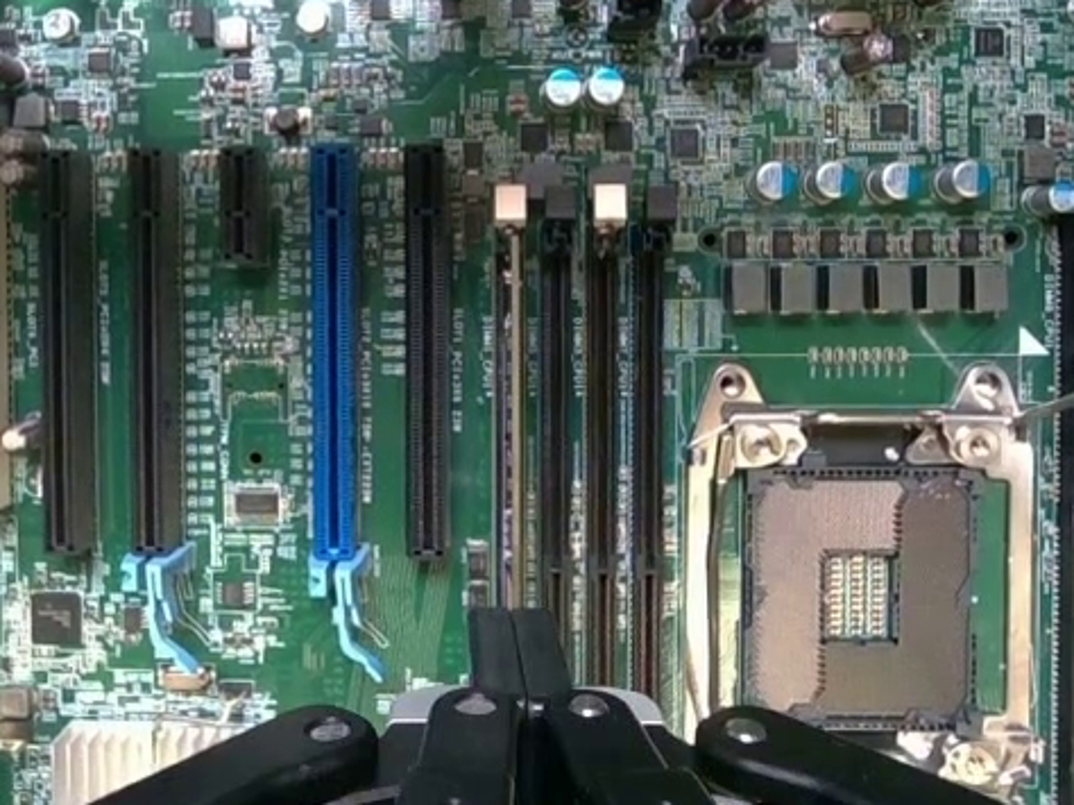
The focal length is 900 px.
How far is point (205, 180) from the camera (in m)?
0.20
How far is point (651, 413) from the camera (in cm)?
19.9
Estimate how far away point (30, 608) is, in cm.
20.7
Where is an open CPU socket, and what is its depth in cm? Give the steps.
Location: (853, 577)
Edge pixels: (687, 580), (1034, 580)
Size in the image = 1034 - 687 = 347 px
Real size ≈ 7.7 cm
Depth = focal length * real size / size in the image = 900 * 7.7 / 347 = 20.0 cm
